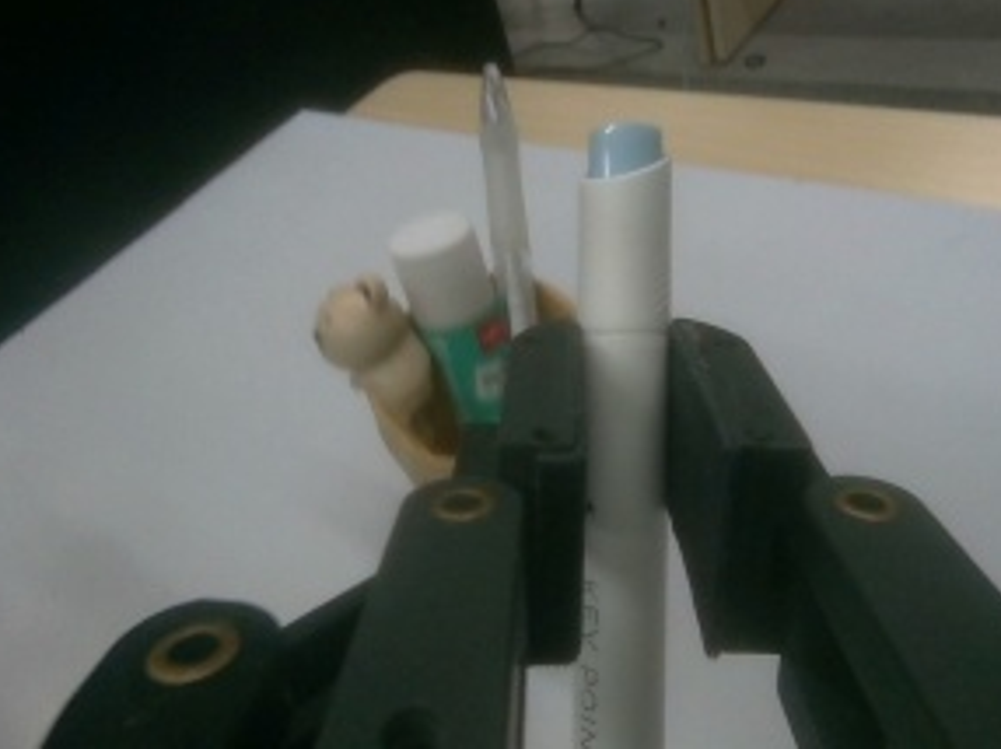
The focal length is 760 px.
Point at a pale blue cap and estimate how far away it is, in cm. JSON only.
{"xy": [624, 148], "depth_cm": 8.3}
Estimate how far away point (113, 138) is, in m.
0.905
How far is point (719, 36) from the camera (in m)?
1.748
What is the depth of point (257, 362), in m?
0.380
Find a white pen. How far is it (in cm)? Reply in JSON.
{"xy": [498, 124], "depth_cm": 22.2}
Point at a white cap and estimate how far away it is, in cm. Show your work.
Position in the image: (435, 246)
Edge pixels: (423, 217), (461, 323)
Apparent size = √((461 − 423)² + (323 − 217)²) = 113 px
Physical size ≈ 3.3 cm
Distance = focal length × physical size / apparent size = 760 × 3.3 / 113 = 22.2 cm
